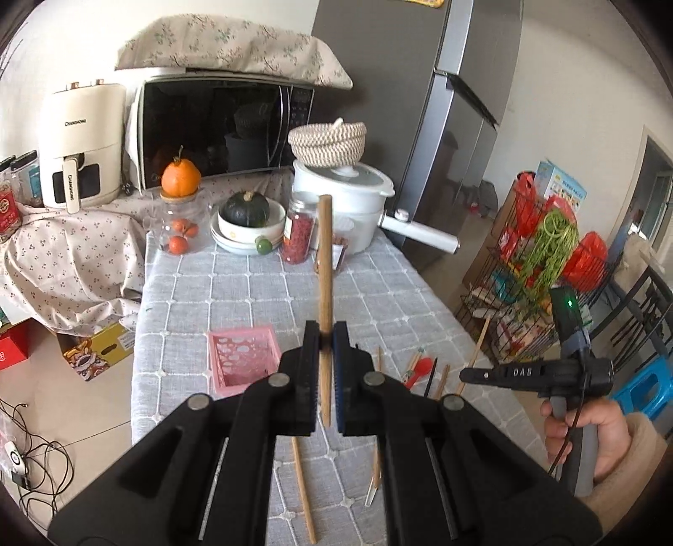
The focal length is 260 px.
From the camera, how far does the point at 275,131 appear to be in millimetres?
601

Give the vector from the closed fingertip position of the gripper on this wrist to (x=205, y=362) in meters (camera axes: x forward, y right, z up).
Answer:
(0.193, -0.170, -0.106)

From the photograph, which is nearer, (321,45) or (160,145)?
(160,145)

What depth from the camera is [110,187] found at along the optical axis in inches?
16.86

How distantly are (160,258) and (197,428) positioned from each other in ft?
1.709

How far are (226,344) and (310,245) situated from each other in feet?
1.112

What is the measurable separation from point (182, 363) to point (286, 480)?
0.213m

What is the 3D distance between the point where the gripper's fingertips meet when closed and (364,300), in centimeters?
38.0

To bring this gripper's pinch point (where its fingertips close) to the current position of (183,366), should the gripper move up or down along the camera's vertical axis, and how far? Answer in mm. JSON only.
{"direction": "down", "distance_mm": 111}

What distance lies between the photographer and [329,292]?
0.129 metres

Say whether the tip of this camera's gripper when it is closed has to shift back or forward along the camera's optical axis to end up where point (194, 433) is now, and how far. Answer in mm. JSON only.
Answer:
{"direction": "back", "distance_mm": 82}

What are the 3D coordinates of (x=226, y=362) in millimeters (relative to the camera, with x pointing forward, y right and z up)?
(295, -125, -125)

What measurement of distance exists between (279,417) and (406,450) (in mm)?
37

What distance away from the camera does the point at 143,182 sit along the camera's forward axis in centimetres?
43.2

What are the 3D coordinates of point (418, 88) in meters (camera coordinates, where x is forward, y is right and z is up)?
(0.551, 0.255, 0.479)

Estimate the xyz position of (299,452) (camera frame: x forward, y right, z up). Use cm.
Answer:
(25.1, -3.1, -22.9)

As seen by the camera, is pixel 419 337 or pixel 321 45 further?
pixel 321 45

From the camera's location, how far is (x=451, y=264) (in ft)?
4.349

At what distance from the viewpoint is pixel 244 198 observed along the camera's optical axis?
1.688 ft

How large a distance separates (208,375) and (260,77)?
61.1cm

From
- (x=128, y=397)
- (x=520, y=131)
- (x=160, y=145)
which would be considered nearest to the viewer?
(x=160, y=145)

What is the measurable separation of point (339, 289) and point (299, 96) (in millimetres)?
499

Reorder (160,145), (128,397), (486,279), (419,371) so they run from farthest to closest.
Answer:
(486,279) > (128,397) > (160,145) > (419,371)

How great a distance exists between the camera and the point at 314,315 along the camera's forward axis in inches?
17.61

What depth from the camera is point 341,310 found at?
0.469 m

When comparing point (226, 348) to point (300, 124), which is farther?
point (300, 124)

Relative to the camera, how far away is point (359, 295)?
1.677ft
